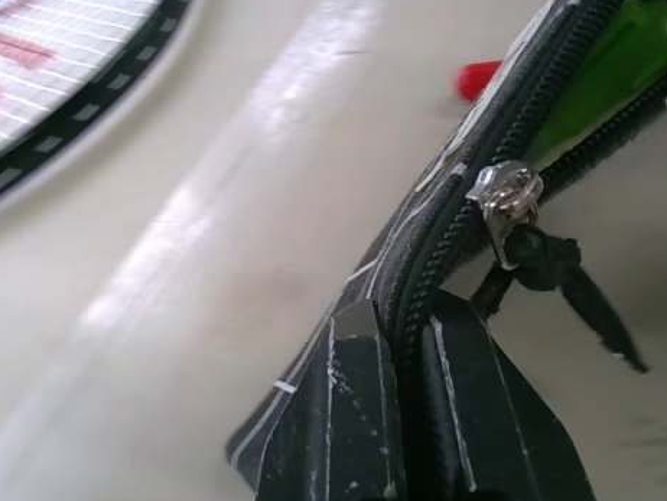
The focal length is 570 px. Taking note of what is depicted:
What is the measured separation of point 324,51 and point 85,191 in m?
0.139

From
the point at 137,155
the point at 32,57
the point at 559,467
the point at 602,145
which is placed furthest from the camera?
the point at 32,57

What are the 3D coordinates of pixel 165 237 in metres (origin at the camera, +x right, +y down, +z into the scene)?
(-0.071, -0.005, 0.245)

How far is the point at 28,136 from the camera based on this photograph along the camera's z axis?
0.959 ft

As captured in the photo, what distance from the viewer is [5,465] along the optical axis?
192 mm

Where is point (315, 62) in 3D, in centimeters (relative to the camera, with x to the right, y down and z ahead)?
(-0.9, -9.6, 29.9)

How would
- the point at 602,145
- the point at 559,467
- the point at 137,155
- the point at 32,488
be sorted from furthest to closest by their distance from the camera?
the point at 137,155 > the point at 32,488 > the point at 602,145 > the point at 559,467

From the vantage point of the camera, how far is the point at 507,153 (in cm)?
8.9

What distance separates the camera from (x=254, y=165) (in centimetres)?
25.9

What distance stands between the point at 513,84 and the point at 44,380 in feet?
0.639

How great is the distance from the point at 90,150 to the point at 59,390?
0.142 meters

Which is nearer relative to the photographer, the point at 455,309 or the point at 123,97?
the point at 455,309

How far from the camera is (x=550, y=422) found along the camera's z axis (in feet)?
0.208

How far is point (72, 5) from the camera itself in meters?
0.387

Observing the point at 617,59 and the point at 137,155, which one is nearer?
the point at 617,59

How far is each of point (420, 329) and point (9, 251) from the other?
24.6cm

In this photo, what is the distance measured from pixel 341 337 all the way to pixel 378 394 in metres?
0.011

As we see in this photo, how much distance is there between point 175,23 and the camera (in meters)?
0.359

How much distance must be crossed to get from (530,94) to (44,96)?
0.989ft

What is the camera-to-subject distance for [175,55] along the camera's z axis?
34.3cm

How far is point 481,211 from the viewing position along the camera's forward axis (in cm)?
8.5

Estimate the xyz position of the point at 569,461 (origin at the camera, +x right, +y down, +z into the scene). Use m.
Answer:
(0.026, 0.023, 0.060)
